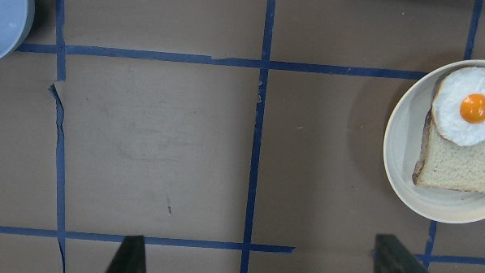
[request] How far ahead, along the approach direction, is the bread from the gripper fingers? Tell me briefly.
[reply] 11.4 in forward.
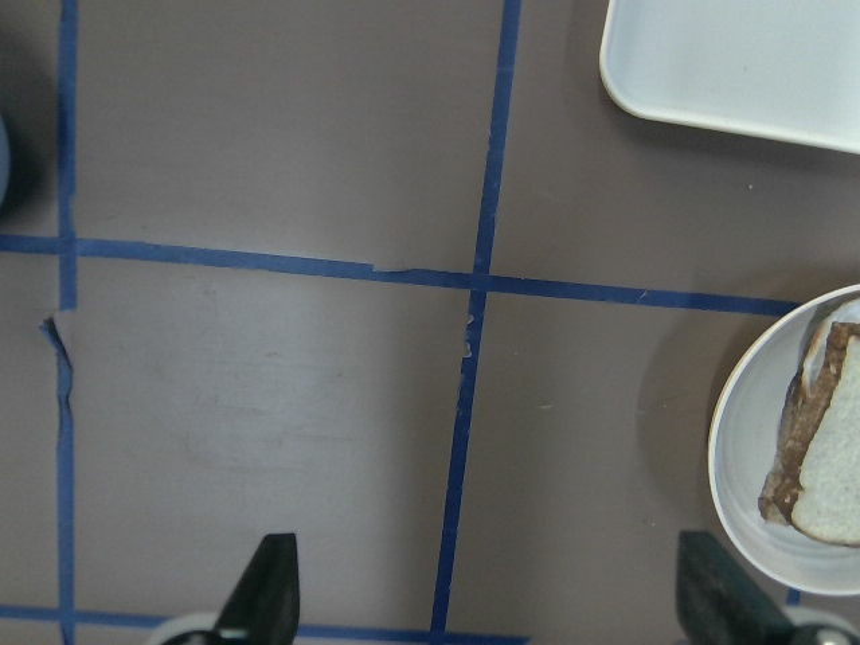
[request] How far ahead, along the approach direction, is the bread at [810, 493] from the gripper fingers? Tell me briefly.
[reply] 8.3 in forward.
